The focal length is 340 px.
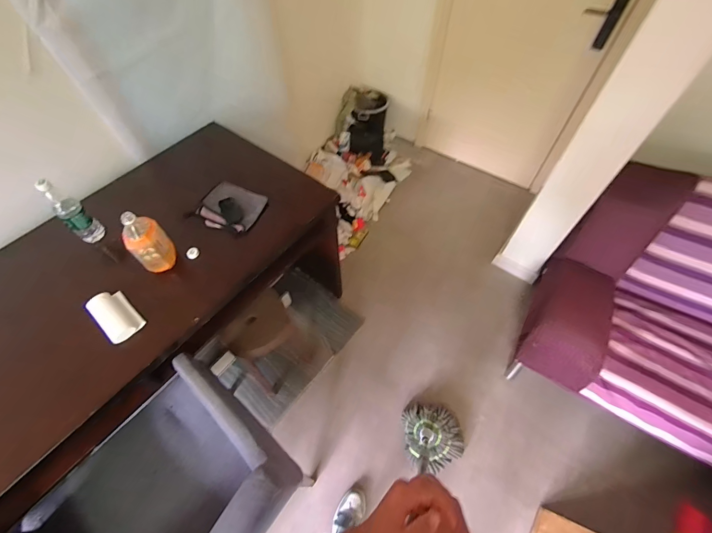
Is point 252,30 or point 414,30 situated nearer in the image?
point 252,30

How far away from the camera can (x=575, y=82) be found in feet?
5.508

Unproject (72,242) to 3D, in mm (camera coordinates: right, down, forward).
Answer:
(-884, -74, 1043)

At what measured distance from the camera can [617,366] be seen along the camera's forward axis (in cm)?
144.1

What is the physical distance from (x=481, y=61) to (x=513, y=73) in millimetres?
186

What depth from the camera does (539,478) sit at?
1362mm

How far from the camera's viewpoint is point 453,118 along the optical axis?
2191 millimetres

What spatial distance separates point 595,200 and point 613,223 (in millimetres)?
247

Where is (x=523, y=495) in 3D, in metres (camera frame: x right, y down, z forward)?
(0.660, 0.904, 1.349)

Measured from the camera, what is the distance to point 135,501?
3.111 ft

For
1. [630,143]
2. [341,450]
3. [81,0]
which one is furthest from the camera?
[341,450]

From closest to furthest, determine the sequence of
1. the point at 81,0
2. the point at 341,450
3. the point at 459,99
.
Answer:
the point at 81,0
the point at 341,450
the point at 459,99

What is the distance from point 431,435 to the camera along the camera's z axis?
1.350 m

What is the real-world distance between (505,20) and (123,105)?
5.784 ft

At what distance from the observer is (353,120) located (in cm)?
229.2

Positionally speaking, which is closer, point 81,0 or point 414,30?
point 81,0

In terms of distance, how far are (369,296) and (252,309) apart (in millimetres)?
784

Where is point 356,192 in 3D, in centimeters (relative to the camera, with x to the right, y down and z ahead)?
(0.4, -47.5, 217.6)

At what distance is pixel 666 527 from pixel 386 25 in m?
2.544

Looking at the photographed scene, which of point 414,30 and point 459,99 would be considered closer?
point 414,30

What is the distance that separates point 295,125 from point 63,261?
133.8 centimetres

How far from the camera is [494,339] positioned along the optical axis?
5.622 ft

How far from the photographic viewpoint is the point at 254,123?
1.718m
